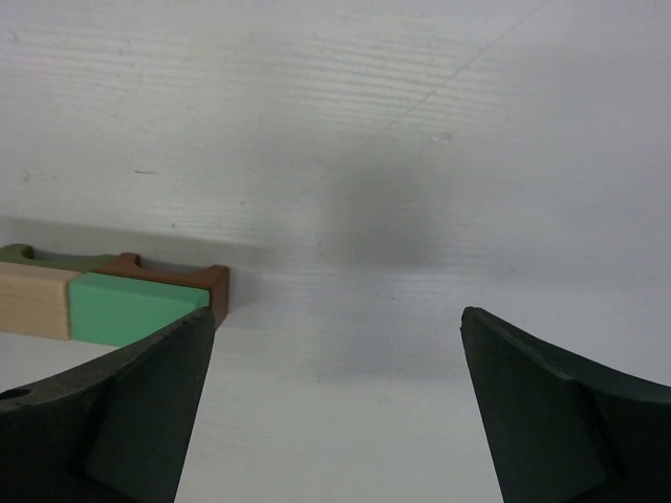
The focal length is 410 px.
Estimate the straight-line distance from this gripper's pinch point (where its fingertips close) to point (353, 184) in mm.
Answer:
71

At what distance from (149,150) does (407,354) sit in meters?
0.167

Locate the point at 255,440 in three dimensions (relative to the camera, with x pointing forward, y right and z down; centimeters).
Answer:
(24.7, -5.3, 11.0)

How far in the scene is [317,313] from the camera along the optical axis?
0.218m

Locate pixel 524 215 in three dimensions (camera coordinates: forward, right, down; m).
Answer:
(0.196, 0.086, -0.020)

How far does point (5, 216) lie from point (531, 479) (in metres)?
0.258

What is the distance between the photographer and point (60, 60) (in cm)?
18.6

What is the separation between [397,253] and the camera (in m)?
0.206

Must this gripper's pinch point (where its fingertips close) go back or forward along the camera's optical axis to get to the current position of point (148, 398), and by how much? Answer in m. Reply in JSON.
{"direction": "back", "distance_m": 0.052}

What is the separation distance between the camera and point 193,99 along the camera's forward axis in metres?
0.188

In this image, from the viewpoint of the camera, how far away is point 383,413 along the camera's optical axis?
0.236 metres

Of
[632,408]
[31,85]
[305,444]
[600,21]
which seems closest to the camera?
[632,408]

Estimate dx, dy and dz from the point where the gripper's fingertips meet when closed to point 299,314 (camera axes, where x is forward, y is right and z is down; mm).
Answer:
(70, -22, 12)

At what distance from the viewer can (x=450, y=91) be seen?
0.181 m

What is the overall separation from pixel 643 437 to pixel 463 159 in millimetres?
149

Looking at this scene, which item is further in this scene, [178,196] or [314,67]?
[178,196]

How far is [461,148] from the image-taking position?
18.8 cm

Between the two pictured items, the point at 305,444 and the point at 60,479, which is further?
the point at 305,444

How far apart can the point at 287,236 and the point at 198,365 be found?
8.9 centimetres

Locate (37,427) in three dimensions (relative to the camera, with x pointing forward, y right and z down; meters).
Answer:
(0.062, -0.047, 0.026)

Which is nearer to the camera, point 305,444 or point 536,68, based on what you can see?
point 536,68

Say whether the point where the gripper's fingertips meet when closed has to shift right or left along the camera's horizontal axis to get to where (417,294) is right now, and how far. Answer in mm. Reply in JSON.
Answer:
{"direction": "right", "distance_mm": 39}

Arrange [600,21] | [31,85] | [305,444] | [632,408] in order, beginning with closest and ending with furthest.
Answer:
[632,408] < [600,21] < [31,85] < [305,444]

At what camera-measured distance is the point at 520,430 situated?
101 millimetres

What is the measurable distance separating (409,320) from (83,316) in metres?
0.153

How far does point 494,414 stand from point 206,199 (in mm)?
158

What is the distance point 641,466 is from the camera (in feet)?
0.204
